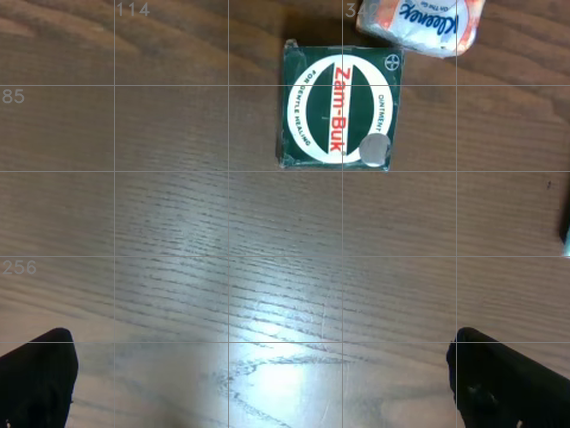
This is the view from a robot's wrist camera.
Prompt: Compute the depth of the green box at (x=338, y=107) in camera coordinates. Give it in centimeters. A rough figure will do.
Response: ~20 cm

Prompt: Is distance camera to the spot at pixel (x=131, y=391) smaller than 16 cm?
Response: No

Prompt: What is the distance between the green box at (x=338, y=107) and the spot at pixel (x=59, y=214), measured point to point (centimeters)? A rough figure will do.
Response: ~18 cm

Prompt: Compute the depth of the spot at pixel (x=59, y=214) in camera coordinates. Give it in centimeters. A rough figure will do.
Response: ~24 cm

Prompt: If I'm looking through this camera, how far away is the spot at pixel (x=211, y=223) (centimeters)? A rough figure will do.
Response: ~24 cm

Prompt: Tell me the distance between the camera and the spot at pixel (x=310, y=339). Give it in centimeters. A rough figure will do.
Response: ~27 cm

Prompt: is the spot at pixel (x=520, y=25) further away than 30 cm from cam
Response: No

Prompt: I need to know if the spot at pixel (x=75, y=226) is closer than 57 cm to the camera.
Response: Yes

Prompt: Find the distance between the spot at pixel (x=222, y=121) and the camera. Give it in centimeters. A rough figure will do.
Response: ~23 cm

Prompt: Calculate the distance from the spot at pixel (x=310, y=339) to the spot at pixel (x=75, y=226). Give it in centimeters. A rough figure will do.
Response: ~18 cm

